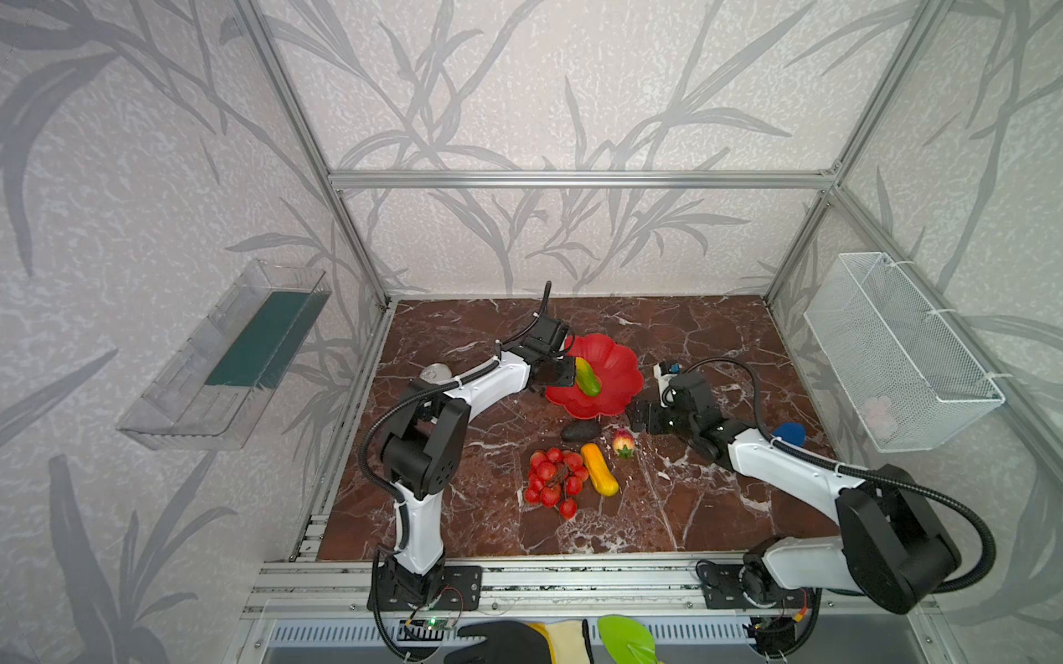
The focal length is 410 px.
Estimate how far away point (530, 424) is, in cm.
97.8
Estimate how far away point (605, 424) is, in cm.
98.0
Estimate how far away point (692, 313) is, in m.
1.210
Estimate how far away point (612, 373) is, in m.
1.064
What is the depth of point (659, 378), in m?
0.831
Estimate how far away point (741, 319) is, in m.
1.191
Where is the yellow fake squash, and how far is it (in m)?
(605, 481), 0.845 m
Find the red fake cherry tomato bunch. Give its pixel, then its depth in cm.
(556, 475), 80.7 cm
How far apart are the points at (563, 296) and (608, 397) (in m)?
0.381
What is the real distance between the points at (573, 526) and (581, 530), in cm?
1.8
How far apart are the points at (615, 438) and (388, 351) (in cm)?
65.4
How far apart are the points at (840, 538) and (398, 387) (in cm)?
94.2
